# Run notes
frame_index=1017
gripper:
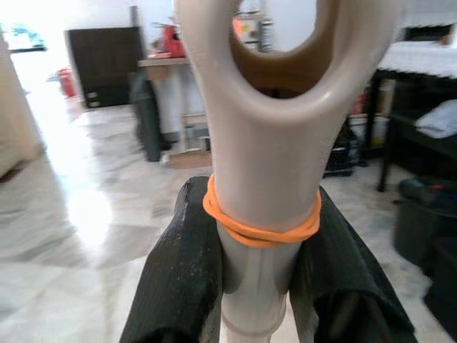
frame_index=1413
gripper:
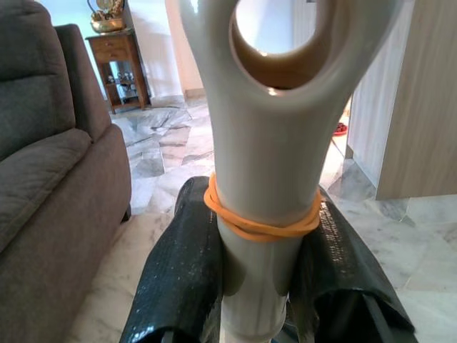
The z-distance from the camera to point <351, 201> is 1298 mm.
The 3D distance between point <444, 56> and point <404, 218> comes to 606 mm.
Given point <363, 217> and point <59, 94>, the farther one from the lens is point <363, 217>.
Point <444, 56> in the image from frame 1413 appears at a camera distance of 976 mm.
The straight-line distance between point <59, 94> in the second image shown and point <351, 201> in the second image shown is 1202 mm.
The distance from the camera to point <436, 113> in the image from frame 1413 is 1075 mm.
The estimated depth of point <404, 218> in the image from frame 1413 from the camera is 1168 mm.
